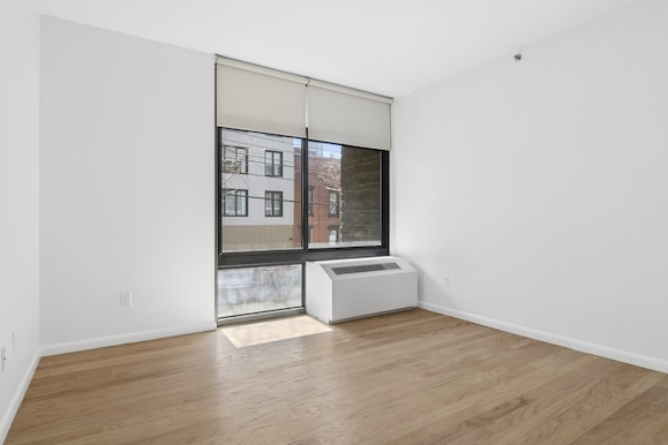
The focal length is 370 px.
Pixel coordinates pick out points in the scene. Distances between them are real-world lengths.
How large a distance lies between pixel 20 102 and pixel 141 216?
1.16 metres

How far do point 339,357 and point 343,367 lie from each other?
18 cm

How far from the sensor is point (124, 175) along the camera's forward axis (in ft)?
9.87

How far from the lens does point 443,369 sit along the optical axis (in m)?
2.55

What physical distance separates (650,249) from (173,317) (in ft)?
12.1

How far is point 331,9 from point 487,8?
3.67 ft

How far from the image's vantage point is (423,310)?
4204mm

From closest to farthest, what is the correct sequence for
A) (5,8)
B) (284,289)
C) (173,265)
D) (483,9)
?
(5,8) → (483,9) → (173,265) → (284,289)

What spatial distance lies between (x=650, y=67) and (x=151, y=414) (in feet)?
12.5

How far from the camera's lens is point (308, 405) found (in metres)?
2.05

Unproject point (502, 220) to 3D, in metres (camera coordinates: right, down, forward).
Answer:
(1.56, -0.02, 3.47)

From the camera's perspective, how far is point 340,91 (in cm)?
417

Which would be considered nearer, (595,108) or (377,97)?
(595,108)

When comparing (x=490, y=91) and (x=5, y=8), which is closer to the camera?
(x=5, y=8)

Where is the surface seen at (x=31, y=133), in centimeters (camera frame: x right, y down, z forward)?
(-202, -60, 245)

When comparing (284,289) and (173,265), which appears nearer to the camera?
(173,265)

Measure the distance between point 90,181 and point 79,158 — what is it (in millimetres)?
189

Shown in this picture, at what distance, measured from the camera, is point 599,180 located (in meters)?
2.80

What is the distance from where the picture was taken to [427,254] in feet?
13.9

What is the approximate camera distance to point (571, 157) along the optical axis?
2955 mm

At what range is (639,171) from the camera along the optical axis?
260 cm

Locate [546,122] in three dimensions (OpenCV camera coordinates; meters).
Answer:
(1.77, -0.83, 3.12)

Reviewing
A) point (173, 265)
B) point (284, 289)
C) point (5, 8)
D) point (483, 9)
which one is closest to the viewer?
point (5, 8)
